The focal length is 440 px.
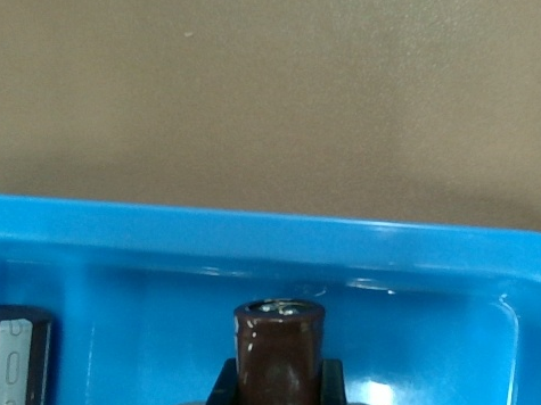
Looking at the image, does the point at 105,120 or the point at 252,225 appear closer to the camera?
the point at 252,225

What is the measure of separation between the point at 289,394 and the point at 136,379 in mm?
69

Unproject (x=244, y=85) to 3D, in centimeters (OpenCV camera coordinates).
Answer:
(-0.9, -4.2, 16.5)

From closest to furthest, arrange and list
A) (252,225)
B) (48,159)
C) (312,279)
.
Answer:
(252,225), (312,279), (48,159)

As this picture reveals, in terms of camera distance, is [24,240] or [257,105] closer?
[24,240]

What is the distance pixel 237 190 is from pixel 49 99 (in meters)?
0.080

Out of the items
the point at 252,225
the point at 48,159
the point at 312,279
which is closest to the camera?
the point at 252,225

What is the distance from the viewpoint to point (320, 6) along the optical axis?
161 millimetres

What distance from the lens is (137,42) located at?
17.1 centimetres

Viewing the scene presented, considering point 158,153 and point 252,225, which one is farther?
point 158,153

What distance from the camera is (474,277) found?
0.125 metres

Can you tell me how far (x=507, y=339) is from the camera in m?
0.146

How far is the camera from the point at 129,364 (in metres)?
0.167

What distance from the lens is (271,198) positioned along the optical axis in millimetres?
162

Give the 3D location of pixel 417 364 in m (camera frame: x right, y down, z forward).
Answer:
(0.052, 0.058, 0.150)

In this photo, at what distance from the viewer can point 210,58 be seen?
16.7cm

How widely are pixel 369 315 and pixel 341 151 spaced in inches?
2.35

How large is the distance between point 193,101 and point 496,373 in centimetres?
14.7

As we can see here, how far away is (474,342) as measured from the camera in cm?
14.7

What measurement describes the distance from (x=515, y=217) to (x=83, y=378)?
17.0cm

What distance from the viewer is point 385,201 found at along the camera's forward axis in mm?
155

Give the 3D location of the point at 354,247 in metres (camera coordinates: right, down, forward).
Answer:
(0.024, 0.013, 0.126)

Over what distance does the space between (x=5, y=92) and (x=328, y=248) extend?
13.9cm
